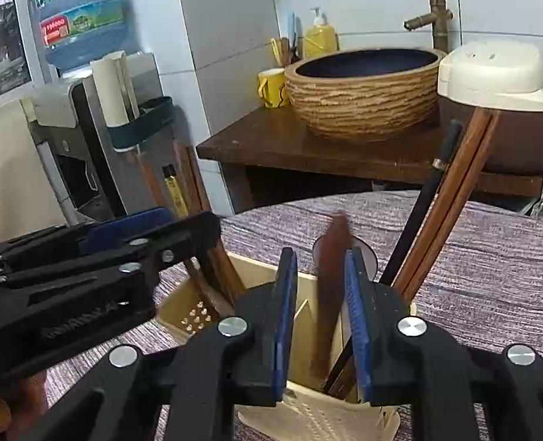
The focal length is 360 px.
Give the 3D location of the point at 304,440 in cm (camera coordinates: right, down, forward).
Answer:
(1.8, 16.8, 23.6)

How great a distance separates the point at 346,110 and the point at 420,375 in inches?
25.37

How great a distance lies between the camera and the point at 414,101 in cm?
62.5

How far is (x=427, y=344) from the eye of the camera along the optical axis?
0.073 meters

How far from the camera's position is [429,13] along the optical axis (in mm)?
722

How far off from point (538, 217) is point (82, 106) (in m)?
1.006

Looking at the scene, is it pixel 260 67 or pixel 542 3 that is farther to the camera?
pixel 260 67

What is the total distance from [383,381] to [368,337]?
0.013m

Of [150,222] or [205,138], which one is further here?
[205,138]

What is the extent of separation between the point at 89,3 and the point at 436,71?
2.794 feet

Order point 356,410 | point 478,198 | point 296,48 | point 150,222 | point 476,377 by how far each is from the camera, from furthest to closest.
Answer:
point 296,48 → point 478,198 → point 150,222 → point 356,410 → point 476,377

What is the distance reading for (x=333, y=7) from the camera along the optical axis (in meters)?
0.938

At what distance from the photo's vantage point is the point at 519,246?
36.8cm

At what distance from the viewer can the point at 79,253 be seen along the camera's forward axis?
171mm

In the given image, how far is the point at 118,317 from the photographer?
10.3cm

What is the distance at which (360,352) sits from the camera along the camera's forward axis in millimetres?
79

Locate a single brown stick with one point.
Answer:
[328, 304]

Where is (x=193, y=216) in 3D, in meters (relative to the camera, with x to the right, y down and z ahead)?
(-0.037, -0.001, 0.169)
